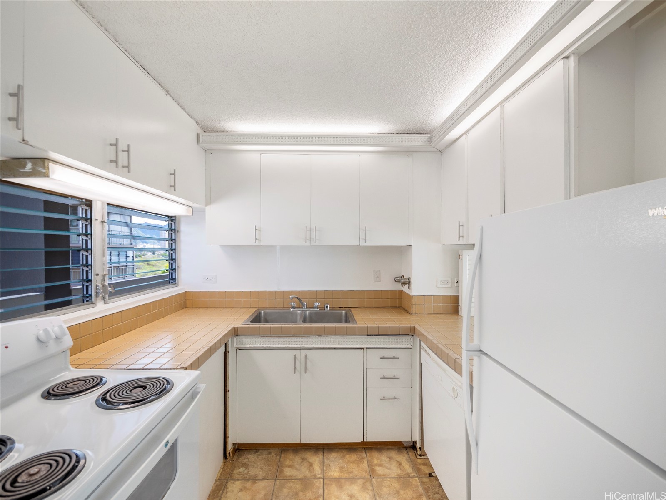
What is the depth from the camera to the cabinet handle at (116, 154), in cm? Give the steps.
Opposite edges: (115, 137), (115, 168)
Physical span parallel to the image plane ~ 14.6 cm
Span in pixels = 168 - 137 = 31 px
Focal length ~ 270 px
Distance from the camera = focal length * physical span / span in pixels = 270 * 14.6 / 31 = 127.2 cm
